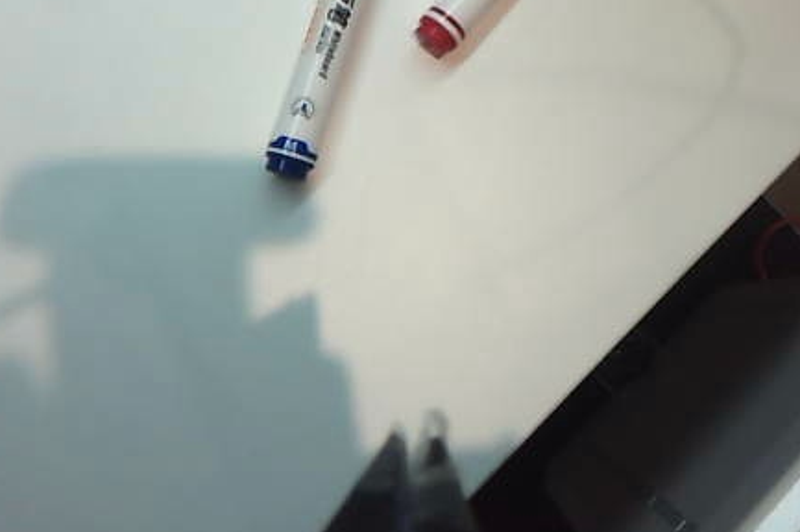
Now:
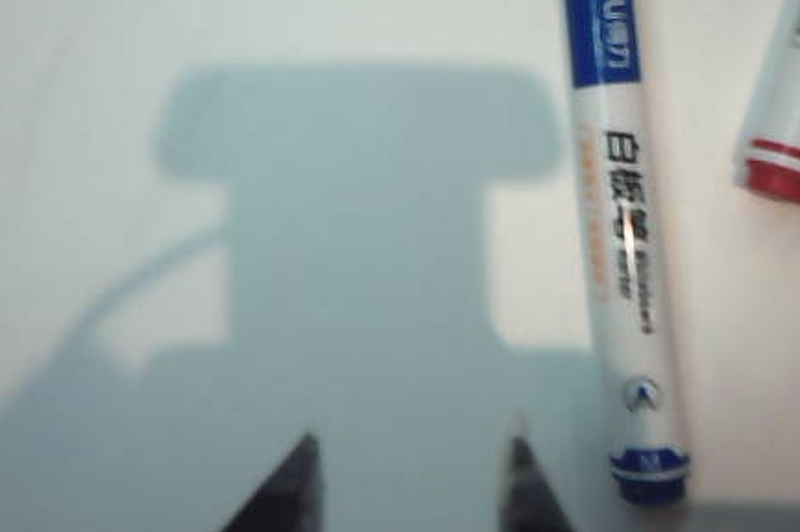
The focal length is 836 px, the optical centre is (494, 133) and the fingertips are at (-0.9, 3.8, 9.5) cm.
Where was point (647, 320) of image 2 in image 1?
[325, 70]
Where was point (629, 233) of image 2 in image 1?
[336, 19]
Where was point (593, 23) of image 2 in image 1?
out of view
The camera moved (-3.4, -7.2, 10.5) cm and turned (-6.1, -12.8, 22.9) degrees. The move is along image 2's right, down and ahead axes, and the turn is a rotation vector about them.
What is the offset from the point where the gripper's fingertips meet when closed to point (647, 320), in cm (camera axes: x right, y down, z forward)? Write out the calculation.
In image 1: (325, 70)
Lens distortion: small
Corrected for the turn = (325, 70) rotated by (6.1, 12.8, -22.9) degrees = (480, 18)
Parallax in y = 18 − 320 = -302 px
Pixels from centre = 18 − 133 = -115 px
Depth = (focal length × move down − pixels from centre × move ahead) ÷ parallax = (836 × (-7.2) − (-115) × 10.5) ÷ (-302) = (-6019.2 − (-1207.5)) ÷ (-302) = -4811.7 ÷ (-302) = 15.9 cm
Right of the camera = (x − centre x) × depth ÷ focal length = (647 − 494) × 15.9 ÷ 836 = 2.9 cm
Down from the camera = (y − centre y) × depth ÷ focal length = (320 − 133) × 15.9 ÷ 836 = 3.6 cm
Offset = (right, down, depth) − fingertips = (2.9, 3.6, 15.9) − (-0.9, 3.8, 9.5) = (3.8, -0.2, 6.4) cm
If I closed now, would that point be between the fingertips? no
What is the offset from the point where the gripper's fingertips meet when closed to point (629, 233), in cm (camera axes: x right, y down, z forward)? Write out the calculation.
In image 1: (336, 19)
Lens distortion: small
Corrected for the turn = (336, 19) rotated by (6.1, 12.8, -22.9) degrees = (470, -34)
Parallax in y = -34 − 233 = -267 px
Pixels from centre = -34 − 133 = -167 px
Depth = (focal length × move down − pixels from centre × move ahead) ÷ parallax = (836 × (-7.2) − (-167) × 10.5) ÷ (-267) = (-6019.2 − (-1753.5)) ÷ (-267) = -4265.7 ÷ (-267) = 16.0 cm
Right of the camera = (x − centre x) × depth ÷ focal length = (629 − 494) × 16.0 ÷ 836 = 2.6 cm
Down from the camera = (y − centre y) × depth ÷ focal length = (233 − 133) × 16.0 ÷ 836 = 1.9 cm
Offset = (right, down, depth) − fingertips = (2.6, 1.9, 16.0) − (-0.9, 3.8, 9.5) = (3.5, -1.9, 6.5) cm
If I closed now, would that point be between the fingertips? no
